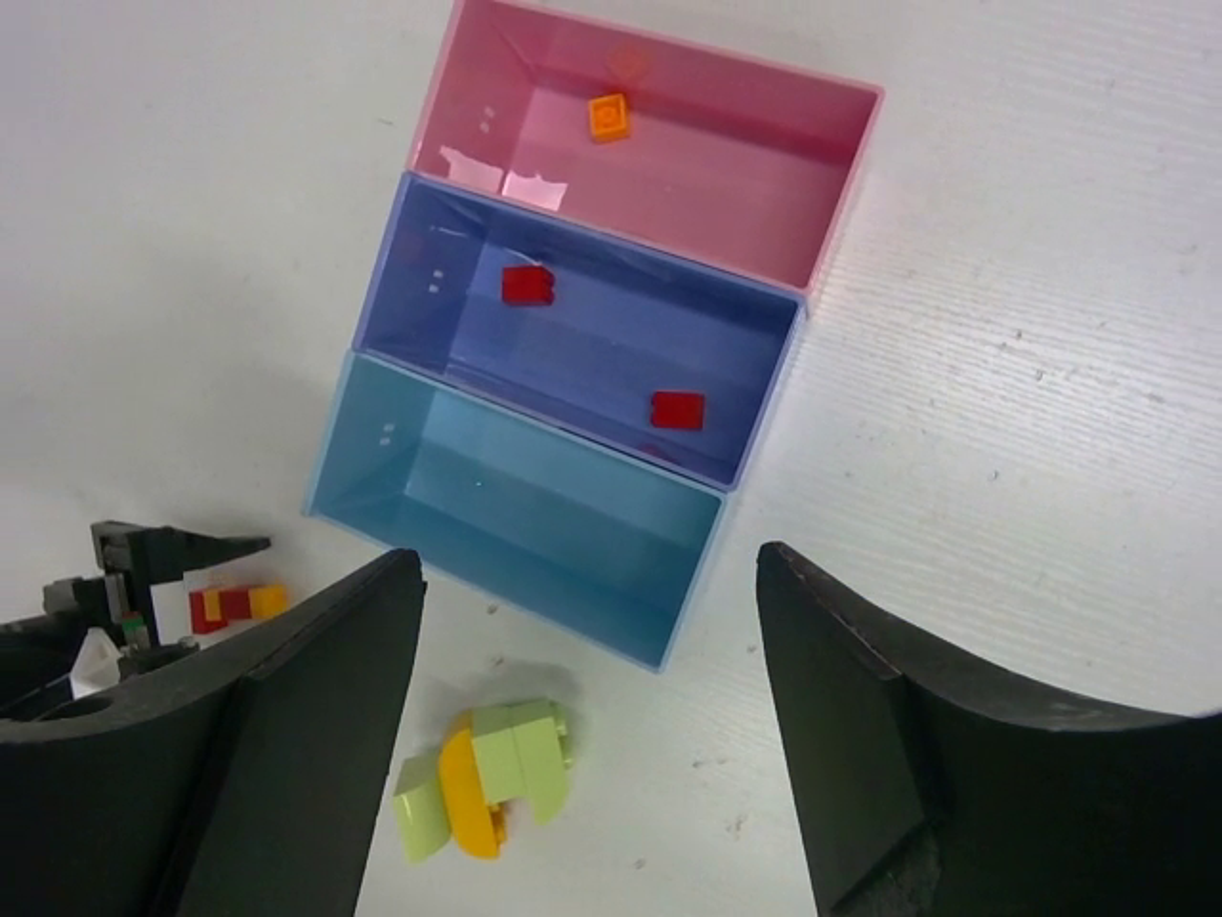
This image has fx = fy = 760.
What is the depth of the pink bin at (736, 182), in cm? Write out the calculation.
Physical size ≈ 17.5 cm
Edges: (438, 72), (849, 193)
Size in the image = √((849 - 438)² + (193 - 72)²) = 428 px
Depth = focal length × physical size / size in the image = 760 × 17.5 / 428 = 31.1 cm
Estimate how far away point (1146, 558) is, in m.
0.303
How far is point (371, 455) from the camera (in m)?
0.347
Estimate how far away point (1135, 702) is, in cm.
30.7
